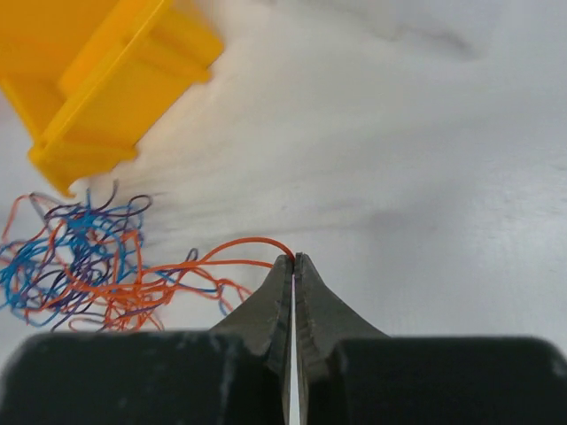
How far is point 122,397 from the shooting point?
3.0 cm

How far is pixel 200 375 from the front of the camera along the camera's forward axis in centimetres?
3.0

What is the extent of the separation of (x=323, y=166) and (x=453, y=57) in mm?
101

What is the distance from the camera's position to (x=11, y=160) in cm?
36.8

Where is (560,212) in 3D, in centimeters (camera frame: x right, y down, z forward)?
(15.3, 0.0, 20.5)

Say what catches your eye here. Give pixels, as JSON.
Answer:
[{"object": "cables", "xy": [76, 266]}, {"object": "orange cable", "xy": [253, 239]}]

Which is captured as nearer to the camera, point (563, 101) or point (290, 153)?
point (563, 101)

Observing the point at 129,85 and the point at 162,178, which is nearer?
the point at 129,85

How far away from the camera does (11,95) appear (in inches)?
11.99

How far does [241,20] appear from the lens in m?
0.272

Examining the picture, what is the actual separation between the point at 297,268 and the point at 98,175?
26.8cm

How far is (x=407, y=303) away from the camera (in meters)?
0.238

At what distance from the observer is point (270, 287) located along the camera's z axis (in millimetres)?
105

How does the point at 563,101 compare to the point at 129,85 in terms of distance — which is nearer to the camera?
the point at 563,101

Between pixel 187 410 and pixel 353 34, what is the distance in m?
0.256

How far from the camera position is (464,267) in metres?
0.225

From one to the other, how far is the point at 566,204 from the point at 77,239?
33.3 cm

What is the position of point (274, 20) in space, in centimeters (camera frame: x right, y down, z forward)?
(-0.7, -13.3, 26.3)
